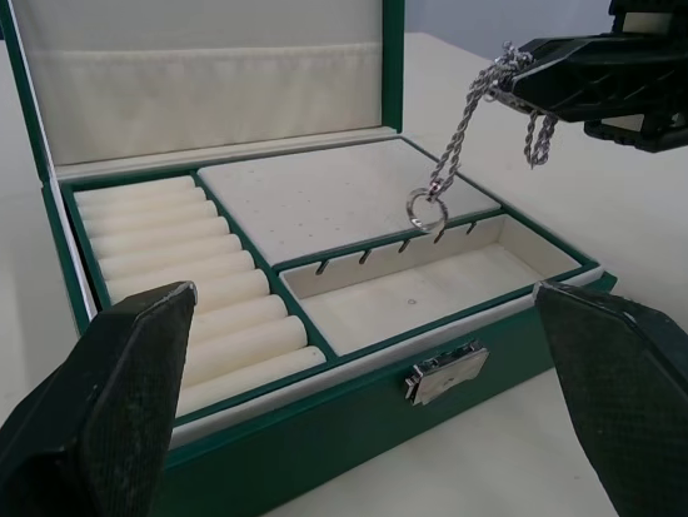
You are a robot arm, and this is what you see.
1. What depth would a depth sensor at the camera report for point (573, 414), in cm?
roughly 9 cm
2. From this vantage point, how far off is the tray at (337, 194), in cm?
roughly 26 cm
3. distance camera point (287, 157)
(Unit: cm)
roughly 29 cm
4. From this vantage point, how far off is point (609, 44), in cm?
roughly 18 cm
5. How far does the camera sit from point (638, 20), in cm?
roughly 19 cm
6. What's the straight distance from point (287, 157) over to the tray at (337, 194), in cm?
roughly 5 cm
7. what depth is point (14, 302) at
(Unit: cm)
roughly 26 cm
